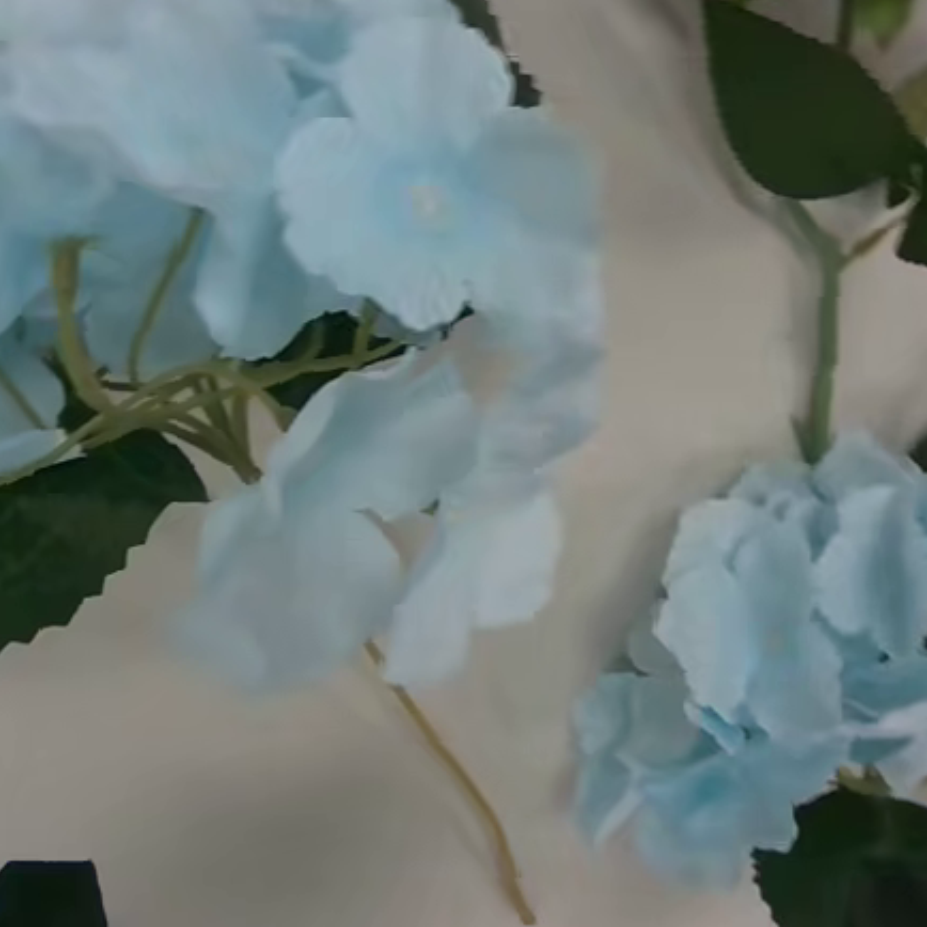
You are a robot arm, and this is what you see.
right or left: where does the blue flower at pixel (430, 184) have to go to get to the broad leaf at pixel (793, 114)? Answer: Right
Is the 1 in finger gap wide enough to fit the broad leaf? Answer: No
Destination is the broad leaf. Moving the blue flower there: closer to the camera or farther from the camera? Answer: Farther
